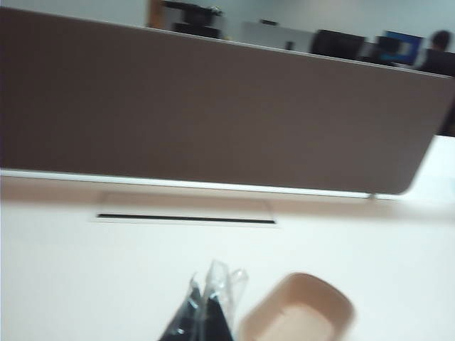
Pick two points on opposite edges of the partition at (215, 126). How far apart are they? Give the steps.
Real span ≈ 32.1 cm
Edge pixels: (208, 181), (228, 43)
Span in pixels = √((228 − 208)² + (181 − 43)²) = 139 px
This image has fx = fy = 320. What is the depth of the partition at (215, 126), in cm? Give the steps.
Distance from the camera = focal length × real span / span in pixels = 320 × 32.1 / 139 = 73.9 cm
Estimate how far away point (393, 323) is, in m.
0.515
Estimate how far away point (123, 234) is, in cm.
60.4
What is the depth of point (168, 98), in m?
0.681
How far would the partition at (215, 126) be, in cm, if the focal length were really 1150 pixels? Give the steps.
Distance from the camera = focal length × real span / span in pixels = 1150 × 32.1 / 139 = 265.6 cm
